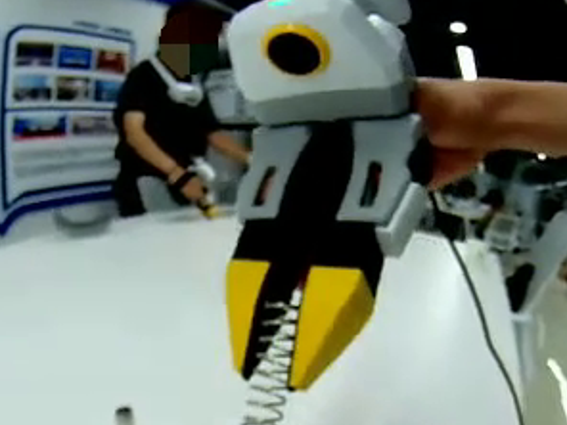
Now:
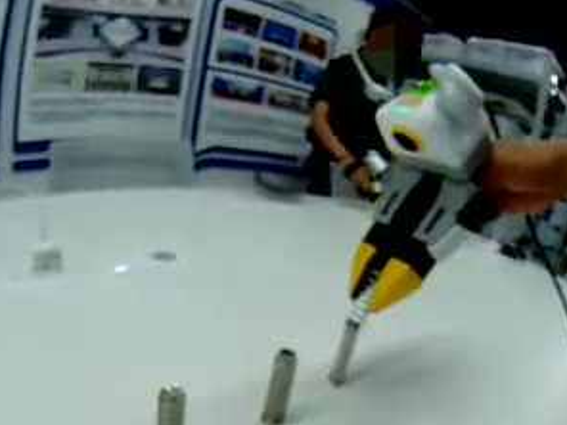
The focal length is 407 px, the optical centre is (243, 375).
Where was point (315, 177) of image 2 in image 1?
[124, 199]
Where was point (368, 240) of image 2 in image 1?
moved
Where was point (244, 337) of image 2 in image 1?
out of view
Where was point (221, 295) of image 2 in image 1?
[2, 390]
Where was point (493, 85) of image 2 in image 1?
hidden
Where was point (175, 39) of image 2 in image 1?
out of view
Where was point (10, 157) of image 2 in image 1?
out of view
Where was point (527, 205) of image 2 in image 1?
moved
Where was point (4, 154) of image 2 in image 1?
out of view
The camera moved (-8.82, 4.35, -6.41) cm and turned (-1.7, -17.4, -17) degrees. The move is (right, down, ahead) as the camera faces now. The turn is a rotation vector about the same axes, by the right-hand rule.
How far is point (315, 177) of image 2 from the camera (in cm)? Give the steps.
Match in image 1: (124, 199)
Lens distortion: too large to triangulate
Depth by eye ≈ 142.4 cm
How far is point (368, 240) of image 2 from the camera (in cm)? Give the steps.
Match in image 1: it moved, so can't triangulate
Depth by eye ≈ 30.6 cm
